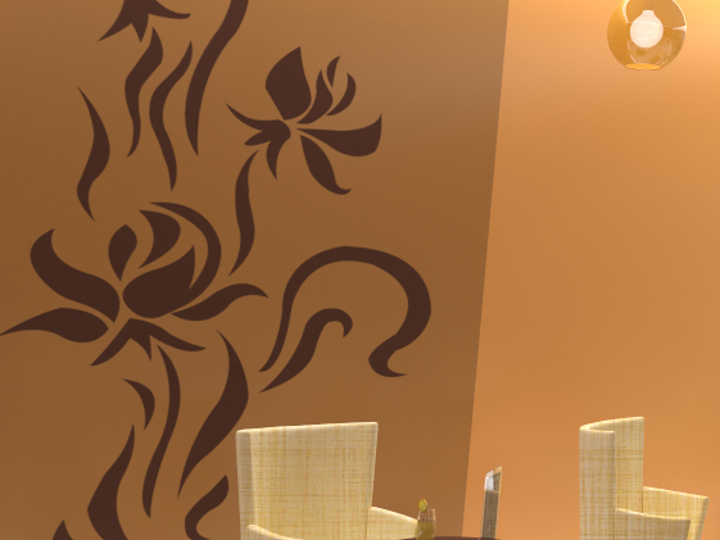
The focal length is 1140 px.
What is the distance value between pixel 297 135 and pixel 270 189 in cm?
27

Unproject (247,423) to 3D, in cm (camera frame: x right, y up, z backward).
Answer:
(-49, -67, -495)

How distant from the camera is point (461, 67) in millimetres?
5530

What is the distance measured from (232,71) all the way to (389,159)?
0.89 m

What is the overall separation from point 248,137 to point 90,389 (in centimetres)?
124

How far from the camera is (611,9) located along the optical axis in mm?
6100

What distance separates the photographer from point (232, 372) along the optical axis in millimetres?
4895

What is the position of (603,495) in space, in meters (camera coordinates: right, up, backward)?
(1.08, -1.00, -4.97)

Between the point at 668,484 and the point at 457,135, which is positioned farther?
the point at 668,484

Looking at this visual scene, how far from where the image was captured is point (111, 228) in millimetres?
4549

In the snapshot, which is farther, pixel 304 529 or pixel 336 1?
pixel 336 1

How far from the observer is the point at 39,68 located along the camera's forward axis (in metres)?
4.36

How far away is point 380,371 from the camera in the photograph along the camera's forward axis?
17.5 ft

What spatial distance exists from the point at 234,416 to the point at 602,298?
7.61 feet

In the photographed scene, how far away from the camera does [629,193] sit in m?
6.26

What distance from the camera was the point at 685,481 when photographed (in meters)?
6.70

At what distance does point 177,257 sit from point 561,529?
2.74 metres

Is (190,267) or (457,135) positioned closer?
(190,267)

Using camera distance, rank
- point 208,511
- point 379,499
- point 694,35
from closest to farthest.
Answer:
1. point 208,511
2. point 379,499
3. point 694,35

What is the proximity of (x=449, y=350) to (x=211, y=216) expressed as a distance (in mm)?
1461

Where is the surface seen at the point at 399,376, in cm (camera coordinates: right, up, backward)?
(19, -51, -542)

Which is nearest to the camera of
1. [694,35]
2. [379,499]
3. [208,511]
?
[208,511]

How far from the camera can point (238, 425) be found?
4.92 m
